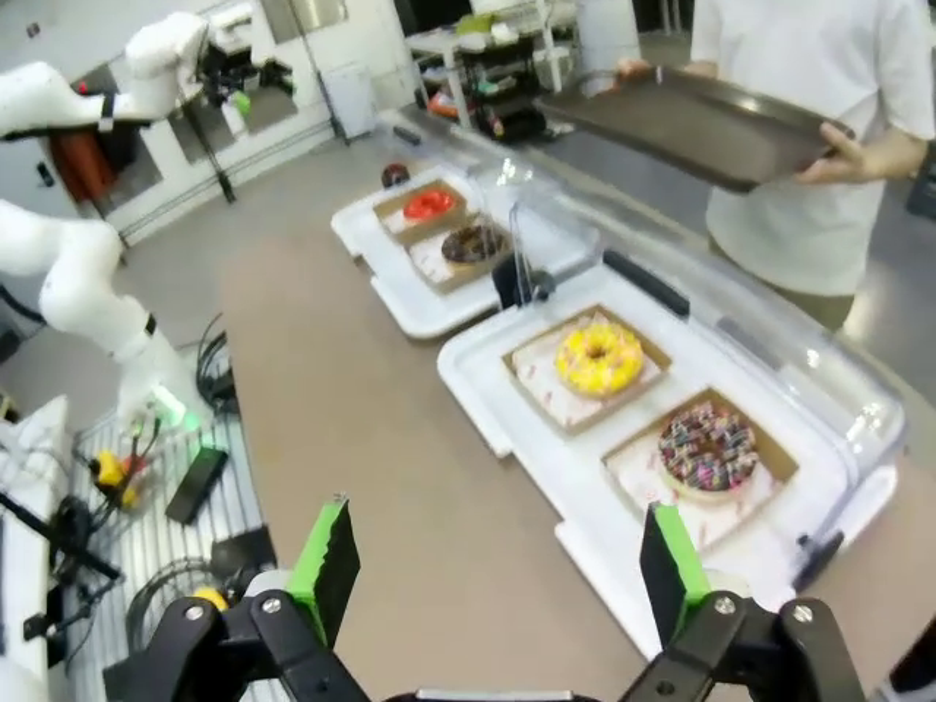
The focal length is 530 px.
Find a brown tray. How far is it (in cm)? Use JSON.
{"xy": [733, 138], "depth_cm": 56.4}
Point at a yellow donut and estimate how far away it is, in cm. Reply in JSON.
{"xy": [600, 359], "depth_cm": 57.1}
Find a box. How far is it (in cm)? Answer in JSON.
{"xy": [632, 464], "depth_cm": 48.5}
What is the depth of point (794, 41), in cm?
52.0
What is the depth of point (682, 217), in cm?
218.3
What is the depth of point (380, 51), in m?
3.85
